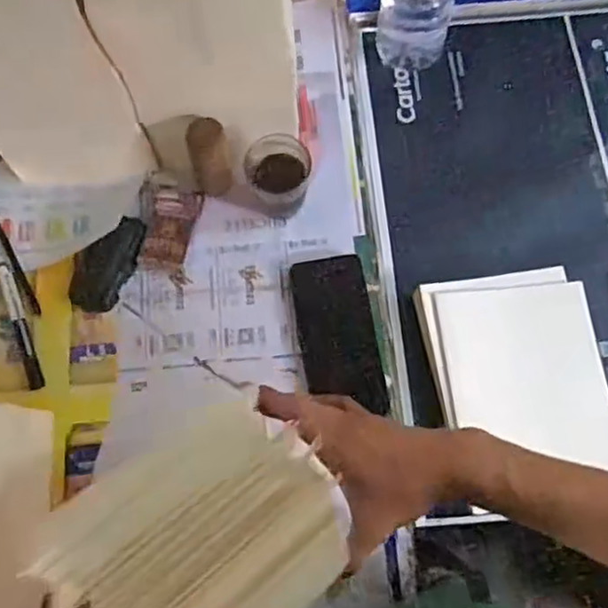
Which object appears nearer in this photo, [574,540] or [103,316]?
[574,540]

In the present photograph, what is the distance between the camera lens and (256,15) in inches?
28.88

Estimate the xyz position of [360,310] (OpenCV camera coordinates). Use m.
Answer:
(0.061, 0.005, 0.719)

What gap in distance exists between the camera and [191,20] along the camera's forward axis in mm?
721

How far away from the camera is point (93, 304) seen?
73.1 cm

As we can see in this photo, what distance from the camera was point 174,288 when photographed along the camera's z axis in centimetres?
73.2

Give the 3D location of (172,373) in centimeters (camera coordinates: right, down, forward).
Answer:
(-13.9, 7.1, 71.4)

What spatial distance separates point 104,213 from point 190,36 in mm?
223

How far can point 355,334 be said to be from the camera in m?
0.713

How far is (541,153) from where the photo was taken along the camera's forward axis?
83.9cm

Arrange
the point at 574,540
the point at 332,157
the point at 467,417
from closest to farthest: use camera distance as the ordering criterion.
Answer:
the point at 574,540, the point at 467,417, the point at 332,157

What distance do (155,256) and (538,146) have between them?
49.9 cm

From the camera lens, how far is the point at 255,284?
733 millimetres

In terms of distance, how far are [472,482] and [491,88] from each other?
1.898ft

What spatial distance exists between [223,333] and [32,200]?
0.285 m

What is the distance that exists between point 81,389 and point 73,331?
0.207 ft

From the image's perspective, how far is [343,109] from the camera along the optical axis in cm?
79.4

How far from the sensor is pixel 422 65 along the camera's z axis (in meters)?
0.858

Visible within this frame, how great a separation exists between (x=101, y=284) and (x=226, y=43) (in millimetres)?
308

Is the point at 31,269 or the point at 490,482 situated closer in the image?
the point at 490,482

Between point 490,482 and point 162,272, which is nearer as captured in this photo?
point 490,482

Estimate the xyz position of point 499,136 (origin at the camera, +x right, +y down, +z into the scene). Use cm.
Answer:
(25.6, -22.0, 85.8)

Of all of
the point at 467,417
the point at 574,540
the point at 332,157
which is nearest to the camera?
the point at 574,540
